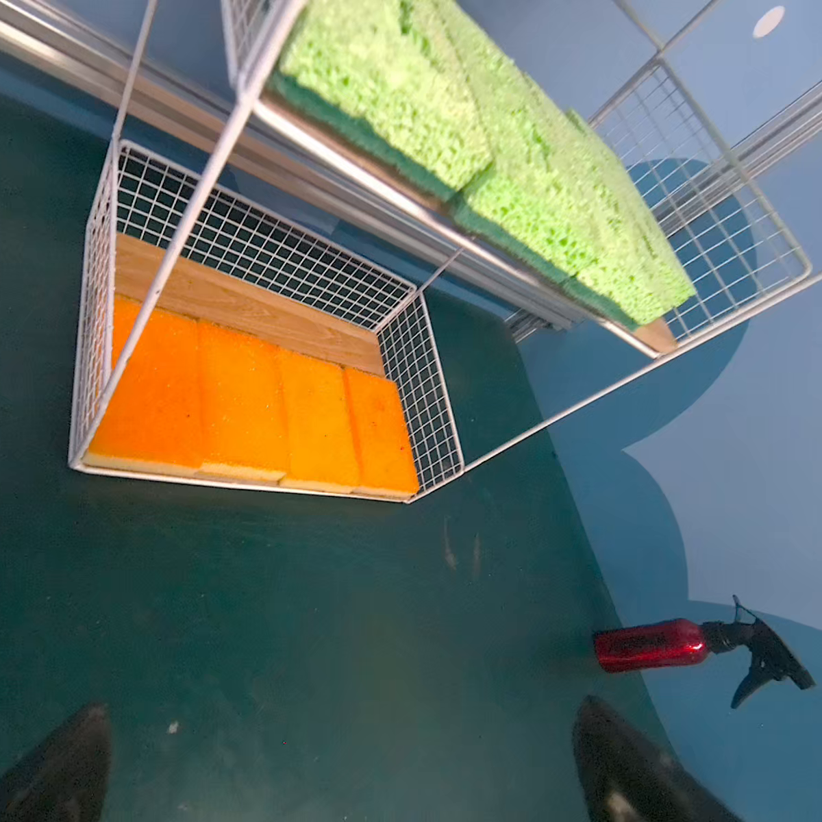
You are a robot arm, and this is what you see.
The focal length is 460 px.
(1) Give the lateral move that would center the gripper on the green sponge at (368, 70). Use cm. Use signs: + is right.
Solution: +0.8
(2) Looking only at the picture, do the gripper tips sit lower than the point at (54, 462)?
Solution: yes
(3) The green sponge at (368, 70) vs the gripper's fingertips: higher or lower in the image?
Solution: higher
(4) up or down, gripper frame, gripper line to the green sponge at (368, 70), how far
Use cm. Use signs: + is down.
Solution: -11.4
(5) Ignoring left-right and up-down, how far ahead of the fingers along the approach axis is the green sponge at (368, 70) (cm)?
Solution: 7.5
